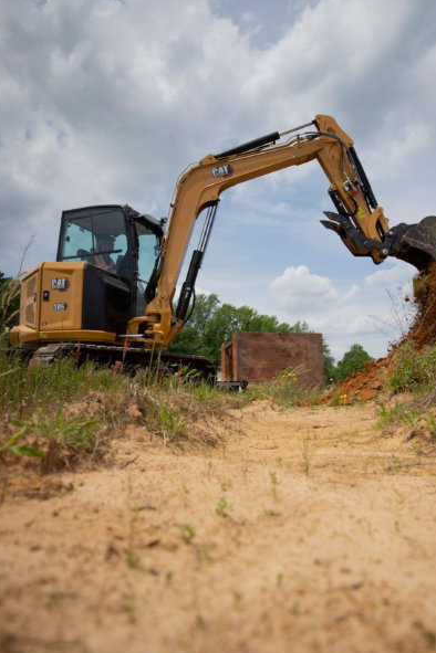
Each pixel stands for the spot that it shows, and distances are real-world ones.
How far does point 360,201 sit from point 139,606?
724 cm

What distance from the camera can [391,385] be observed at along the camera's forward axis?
591 cm

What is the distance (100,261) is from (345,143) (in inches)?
179

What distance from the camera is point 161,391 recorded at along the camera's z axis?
4.30 metres

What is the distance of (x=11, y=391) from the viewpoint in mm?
2975

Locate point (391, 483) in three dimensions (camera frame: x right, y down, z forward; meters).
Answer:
(0.98, 0.89, 2.39)

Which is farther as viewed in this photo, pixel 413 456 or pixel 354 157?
pixel 354 157

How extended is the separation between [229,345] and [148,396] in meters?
9.10

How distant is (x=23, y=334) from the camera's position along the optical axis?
755 cm

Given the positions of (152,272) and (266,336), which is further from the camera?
(266,336)

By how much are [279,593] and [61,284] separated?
6655mm

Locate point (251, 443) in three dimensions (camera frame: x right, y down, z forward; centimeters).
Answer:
(32, 110, 403)

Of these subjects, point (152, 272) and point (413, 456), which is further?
point (152, 272)

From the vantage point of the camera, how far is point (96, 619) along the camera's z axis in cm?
114

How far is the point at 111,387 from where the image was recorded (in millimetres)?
3837

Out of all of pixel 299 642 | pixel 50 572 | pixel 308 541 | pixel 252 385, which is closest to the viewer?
pixel 299 642

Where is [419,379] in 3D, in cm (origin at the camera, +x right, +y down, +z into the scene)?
(264, 70, 564)

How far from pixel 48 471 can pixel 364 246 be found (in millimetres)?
6169

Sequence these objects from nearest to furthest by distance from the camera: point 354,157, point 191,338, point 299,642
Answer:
point 299,642 → point 354,157 → point 191,338

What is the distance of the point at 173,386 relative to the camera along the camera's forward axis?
4495mm

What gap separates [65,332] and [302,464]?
515 centimetres

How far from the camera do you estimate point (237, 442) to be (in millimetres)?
4044

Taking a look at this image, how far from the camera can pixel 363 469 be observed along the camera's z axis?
276cm
